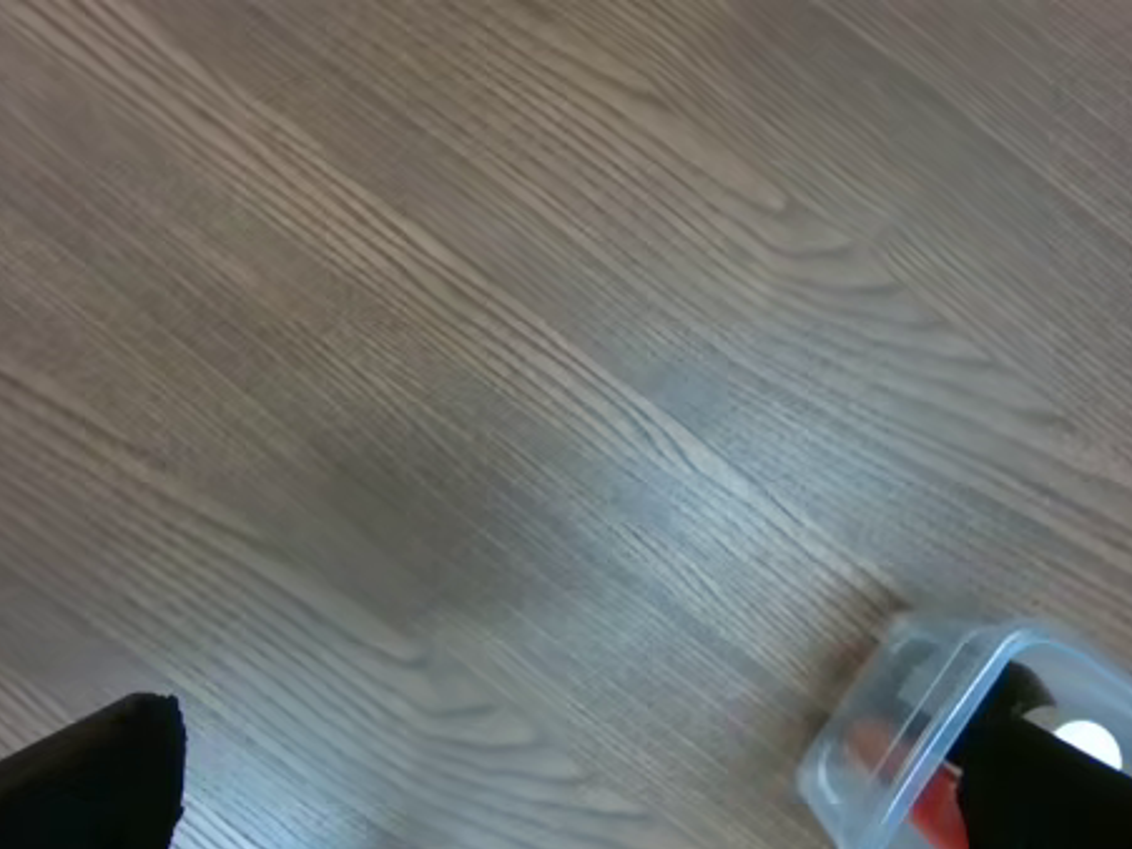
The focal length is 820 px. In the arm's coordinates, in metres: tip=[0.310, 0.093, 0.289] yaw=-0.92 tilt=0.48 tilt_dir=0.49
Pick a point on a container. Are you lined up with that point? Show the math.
Container: pixel (887, 717)
Going straight down, the gripper lands at: (518, 533)
Gap right in the picture ≈ 0.184 m
Gap up in the picture ≈ -0.091 m
Picture right, in the arm's axes = (cos(yaw), sin(yaw)) = (cos(-0.92), sin(-0.92)) = (0.606, -0.796)
Picture up, in the arm's axes = (-sin(yaw), cos(yaw)) = (0.796, 0.606)
Move = gap right × picture right + gap up × picture up = 0.184 × (0.606, -0.796) + (-0.091) × (0.796, 0.606) = (0.039, -0.202) m
Goal = tip + move = (0.310, 0.093) + (0.039, -0.202) = (0.349, -0.109) m
Length of the move = √(0.039² + (-0.202)²) = 0.206 m
Lined up (within 0.02 m)? 0.206 ≥ 0.02, so no
